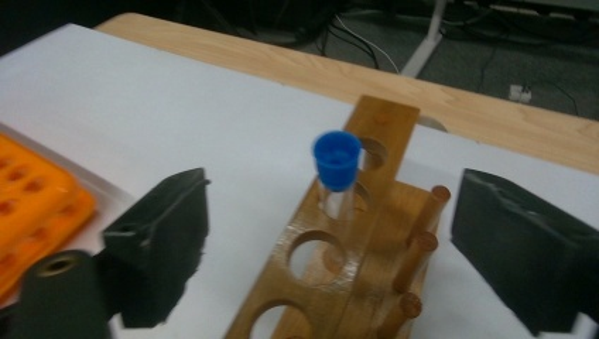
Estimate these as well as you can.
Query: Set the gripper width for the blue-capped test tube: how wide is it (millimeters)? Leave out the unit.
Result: 13
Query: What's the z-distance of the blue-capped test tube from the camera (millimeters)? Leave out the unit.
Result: 105
